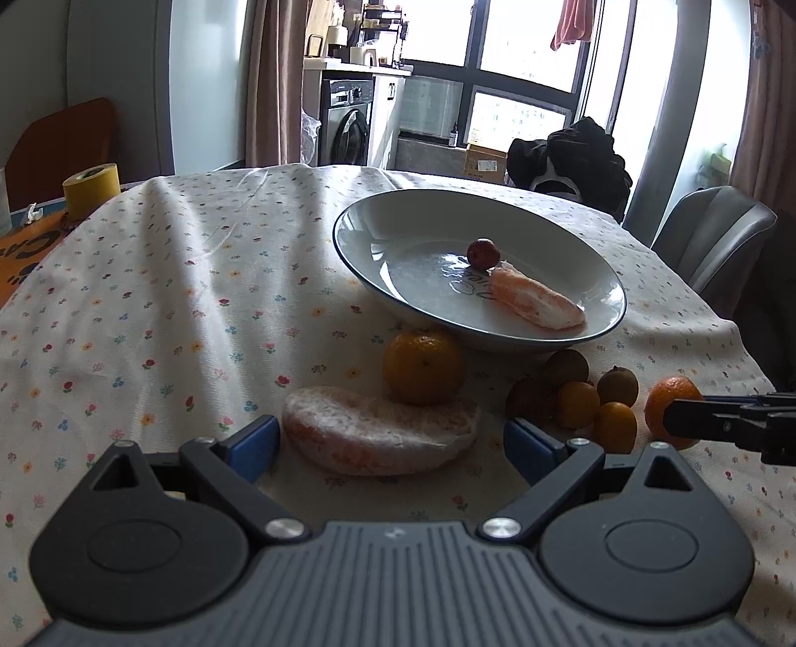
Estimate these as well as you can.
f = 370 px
<question>If the orange at [424, 362] were put where the yellow tape roll is and the yellow tape roll where the orange at [424, 362] is, would the yellow tape roll be moving toward the camera?</question>
<answer>yes</answer>
<question>A person faces the camera. To push the small red fruit at [482, 252] toward the yellow tape roll, which way should they slide it, their left or right?</question>
<answer>right</answer>
<question>If the yellow tape roll started tipping sideways toward the orange at [424, 362], which side of the yellow tape roll, left or right as the camera sees it, would need a brace?</question>
<answer>right</answer>
<question>Which of the orange at [424, 362] or the yellow tape roll leaves more empty space between itself and the top of the image?</question>
<answer>the orange</answer>
